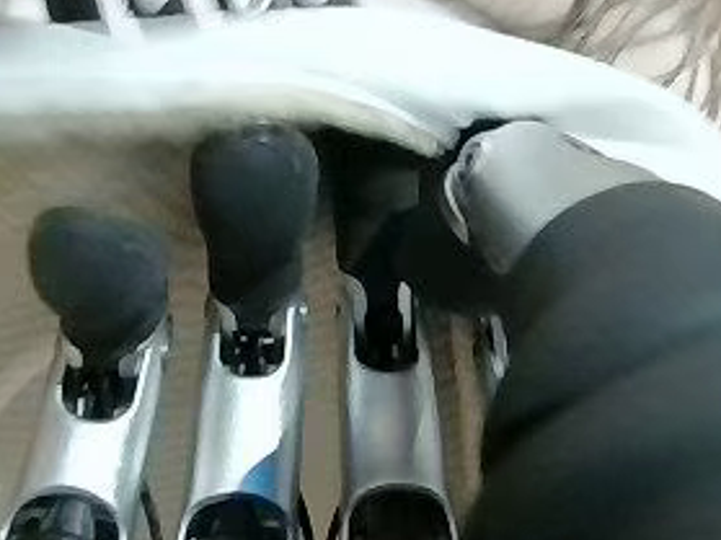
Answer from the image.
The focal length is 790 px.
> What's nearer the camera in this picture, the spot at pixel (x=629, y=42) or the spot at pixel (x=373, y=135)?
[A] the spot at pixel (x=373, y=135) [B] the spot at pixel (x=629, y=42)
[A]
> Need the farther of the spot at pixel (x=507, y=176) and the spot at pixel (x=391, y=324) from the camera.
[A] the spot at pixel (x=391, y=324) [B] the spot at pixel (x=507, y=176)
[A]
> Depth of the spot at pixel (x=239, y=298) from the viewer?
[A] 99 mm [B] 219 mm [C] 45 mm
[A]
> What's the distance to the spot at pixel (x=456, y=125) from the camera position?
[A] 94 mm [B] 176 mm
[A]
